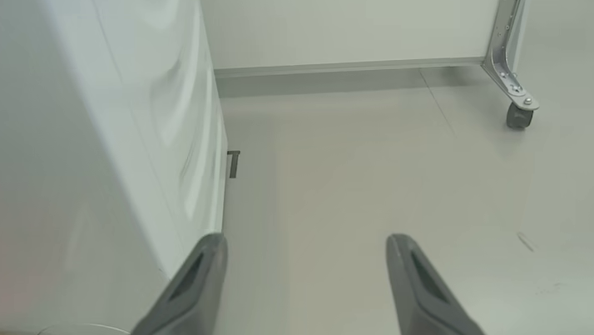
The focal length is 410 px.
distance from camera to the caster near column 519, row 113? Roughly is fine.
around 79 cm

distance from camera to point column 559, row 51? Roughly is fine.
around 107 cm

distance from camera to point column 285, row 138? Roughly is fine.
around 81 cm

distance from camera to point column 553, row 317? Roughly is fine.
around 50 cm

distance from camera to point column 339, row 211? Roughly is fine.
around 65 cm

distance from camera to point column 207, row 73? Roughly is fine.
around 60 cm

